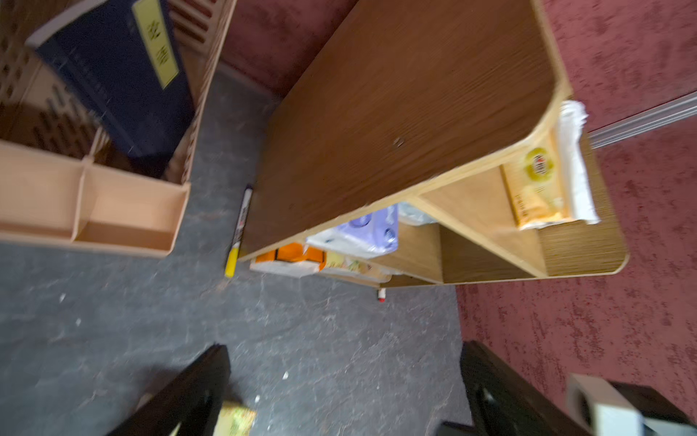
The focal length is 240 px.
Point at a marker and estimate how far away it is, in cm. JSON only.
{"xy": [248, 191], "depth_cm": 41.2}
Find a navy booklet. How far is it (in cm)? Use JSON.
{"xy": [107, 44], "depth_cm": 21.5}
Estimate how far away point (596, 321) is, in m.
0.59
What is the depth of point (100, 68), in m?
0.22
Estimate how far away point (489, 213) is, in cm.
23.6
